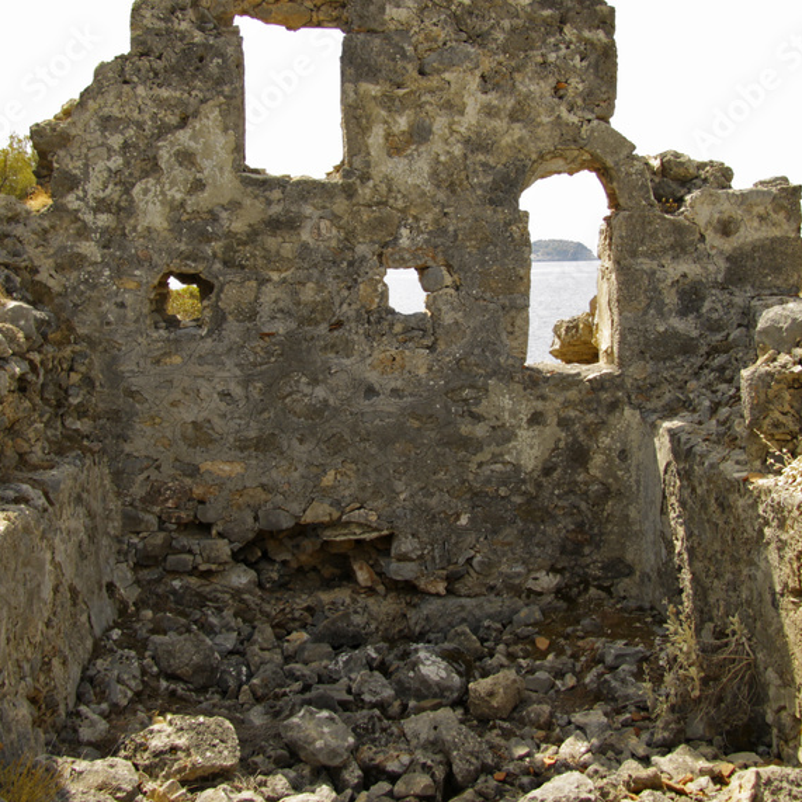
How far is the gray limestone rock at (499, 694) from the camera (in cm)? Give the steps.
Opposite edges: (468, 692), (523, 692)
Physical span ≈ 28.4 cm
Apparent span = 523 - 468 = 55 px
Focal length ≈ 960 px
Distance from the camera = focal length · physical span / apparent span = 960 · 28.4 / 55 = 495.7 cm
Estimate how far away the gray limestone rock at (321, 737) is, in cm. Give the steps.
Opposite edges: (295, 714), (344, 763)
Physical span ≈ 31.6 cm
Apparent span = √((344 - 295)² + (763 - 714)²) = 69 px
Distance from the camera = focal length · physical span / apparent span = 960 · 31.6 / 69 = 439.7 cm
